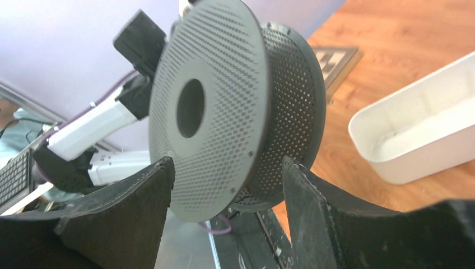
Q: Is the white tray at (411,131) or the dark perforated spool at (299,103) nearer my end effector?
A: The dark perforated spool.
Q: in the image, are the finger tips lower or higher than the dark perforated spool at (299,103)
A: Lower.
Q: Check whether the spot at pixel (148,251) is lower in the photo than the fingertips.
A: Yes.
